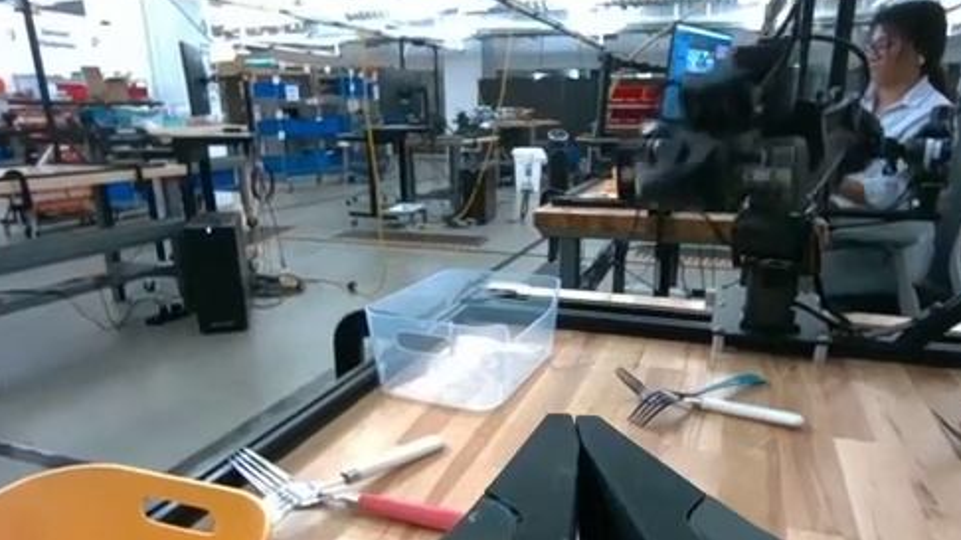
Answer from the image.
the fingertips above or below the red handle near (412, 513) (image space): Above.
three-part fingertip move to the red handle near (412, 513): Left 0.08 m, down 0.19 m and forward 0.25 m.
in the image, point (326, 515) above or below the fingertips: Below.
